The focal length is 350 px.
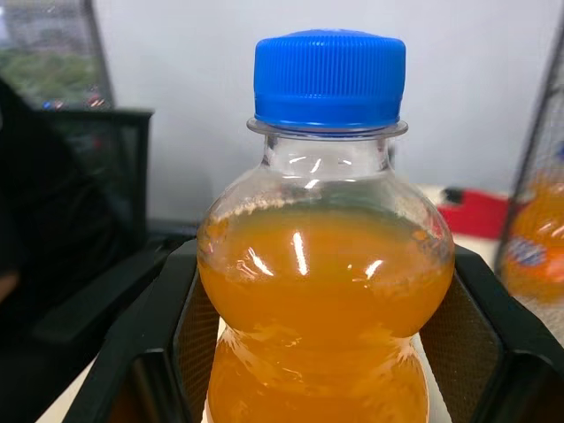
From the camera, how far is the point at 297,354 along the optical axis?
7.1 cm

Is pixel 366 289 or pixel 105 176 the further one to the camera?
pixel 105 176

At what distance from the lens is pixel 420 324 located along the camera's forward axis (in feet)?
0.22

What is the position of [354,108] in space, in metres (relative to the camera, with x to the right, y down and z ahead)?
(0.012, -0.018, 0.060)

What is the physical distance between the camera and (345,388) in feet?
0.26

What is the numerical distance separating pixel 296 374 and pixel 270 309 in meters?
0.02

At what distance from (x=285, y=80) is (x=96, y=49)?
3.925 feet

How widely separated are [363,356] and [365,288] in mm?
18

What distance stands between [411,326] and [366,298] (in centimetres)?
1.2

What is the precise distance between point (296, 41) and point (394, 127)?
0.080 ft

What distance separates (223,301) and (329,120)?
1.52 inches

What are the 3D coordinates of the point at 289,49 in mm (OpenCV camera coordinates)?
(1, -27, 59)

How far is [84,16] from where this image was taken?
3.269ft

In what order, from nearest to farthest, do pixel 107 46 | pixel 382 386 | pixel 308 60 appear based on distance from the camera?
pixel 308 60, pixel 382 386, pixel 107 46

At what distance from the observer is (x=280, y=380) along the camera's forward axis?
7.8 centimetres

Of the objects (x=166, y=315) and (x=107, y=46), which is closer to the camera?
(x=166, y=315)

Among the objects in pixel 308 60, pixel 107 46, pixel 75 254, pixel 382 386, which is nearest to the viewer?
pixel 308 60

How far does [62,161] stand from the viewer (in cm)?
72.4

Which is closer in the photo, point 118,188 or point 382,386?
point 382,386

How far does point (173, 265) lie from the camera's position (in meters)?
0.07

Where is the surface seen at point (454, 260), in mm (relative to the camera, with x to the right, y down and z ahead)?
(36, 10, 73)

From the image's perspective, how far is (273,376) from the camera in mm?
78

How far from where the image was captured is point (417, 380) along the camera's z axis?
8.9cm
